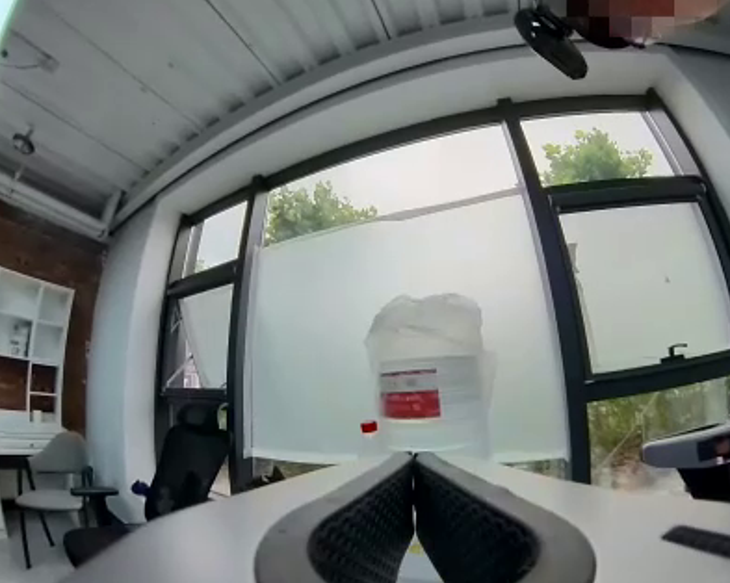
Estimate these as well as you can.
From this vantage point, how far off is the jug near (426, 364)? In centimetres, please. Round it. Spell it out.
Fifty-three centimetres
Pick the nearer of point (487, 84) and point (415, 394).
Point (415, 394)
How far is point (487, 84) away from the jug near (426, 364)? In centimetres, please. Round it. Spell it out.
One hundred fifty-five centimetres
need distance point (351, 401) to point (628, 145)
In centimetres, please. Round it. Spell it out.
One hundred ninety-six centimetres
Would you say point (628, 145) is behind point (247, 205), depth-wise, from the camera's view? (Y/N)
N
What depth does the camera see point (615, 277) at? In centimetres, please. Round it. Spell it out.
Eighty-nine centimetres
